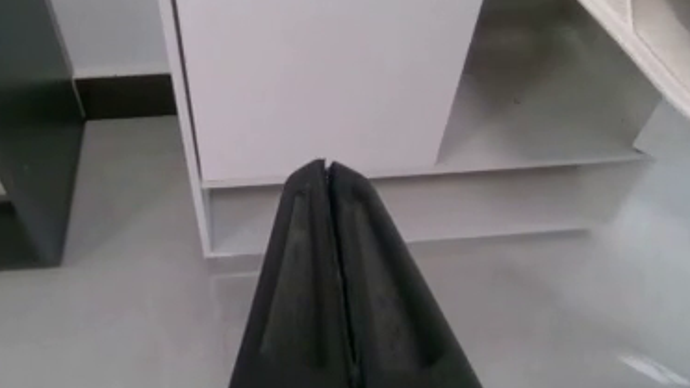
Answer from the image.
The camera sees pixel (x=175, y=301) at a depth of 578 millimeters.
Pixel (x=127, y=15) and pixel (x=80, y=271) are 280 millimeters apart.
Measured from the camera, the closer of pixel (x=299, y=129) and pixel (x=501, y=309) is pixel (x=299, y=129).
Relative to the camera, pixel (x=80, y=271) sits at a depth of 585 millimeters.
